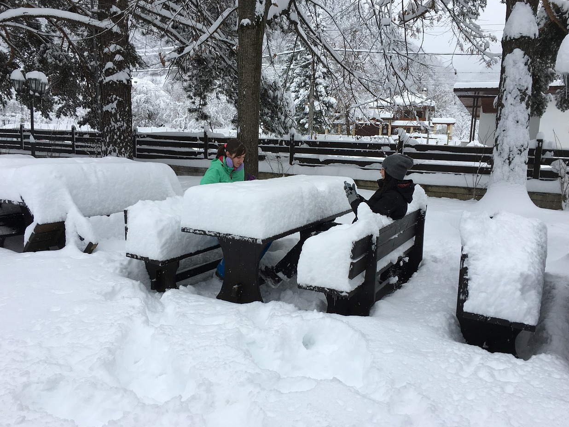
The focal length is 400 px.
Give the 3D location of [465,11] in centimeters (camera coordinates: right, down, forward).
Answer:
(387, -432, 858)

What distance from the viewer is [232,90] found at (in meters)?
11.0

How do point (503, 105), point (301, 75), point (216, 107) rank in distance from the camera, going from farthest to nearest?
point (216, 107)
point (301, 75)
point (503, 105)

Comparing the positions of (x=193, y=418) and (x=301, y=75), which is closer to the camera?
(x=193, y=418)

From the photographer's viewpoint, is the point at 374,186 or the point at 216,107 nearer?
the point at 374,186

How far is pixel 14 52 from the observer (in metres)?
10.4

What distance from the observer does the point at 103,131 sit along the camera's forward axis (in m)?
8.18

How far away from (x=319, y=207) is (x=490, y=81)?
15.4 m

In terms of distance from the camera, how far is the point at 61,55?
40.7ft

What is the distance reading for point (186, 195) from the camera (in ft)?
10.7

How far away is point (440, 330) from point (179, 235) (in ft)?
7.32

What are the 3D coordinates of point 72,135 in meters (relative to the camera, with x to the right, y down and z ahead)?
(-9.48, -3.48, 18.05)

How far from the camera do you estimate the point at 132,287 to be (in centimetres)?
336

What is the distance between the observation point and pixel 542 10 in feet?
29.3

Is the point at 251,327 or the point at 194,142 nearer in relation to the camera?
the point at 251,327

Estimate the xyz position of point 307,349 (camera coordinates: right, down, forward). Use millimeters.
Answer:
(146, 853, 2509)

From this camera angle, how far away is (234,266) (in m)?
3.28

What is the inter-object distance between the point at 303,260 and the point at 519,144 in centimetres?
597

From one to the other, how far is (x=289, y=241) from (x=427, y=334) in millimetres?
2566

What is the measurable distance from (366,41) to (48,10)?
24.5ft

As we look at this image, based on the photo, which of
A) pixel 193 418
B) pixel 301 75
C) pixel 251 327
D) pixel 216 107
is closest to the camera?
pixel 193 418

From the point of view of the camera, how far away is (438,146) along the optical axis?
10534 millimetres

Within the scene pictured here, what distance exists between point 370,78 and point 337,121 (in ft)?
17.4
